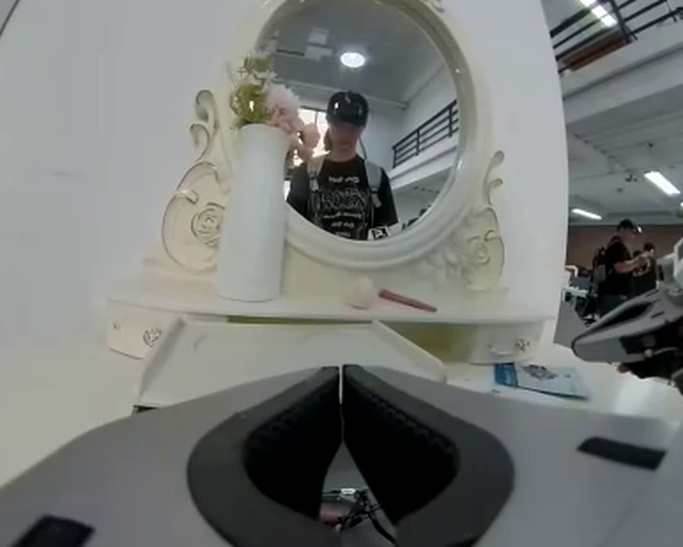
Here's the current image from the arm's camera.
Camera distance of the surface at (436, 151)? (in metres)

It's about 0.501 metres away.

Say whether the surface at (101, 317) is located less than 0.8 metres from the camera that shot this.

Yes

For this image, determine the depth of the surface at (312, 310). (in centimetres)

It's 35.0 centimetres away.

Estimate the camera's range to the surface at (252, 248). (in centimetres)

Somewhere near 33.5 centimetres.

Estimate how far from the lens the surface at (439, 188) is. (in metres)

Looks like 0.503 metres.

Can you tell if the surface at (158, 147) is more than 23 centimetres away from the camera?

Yes

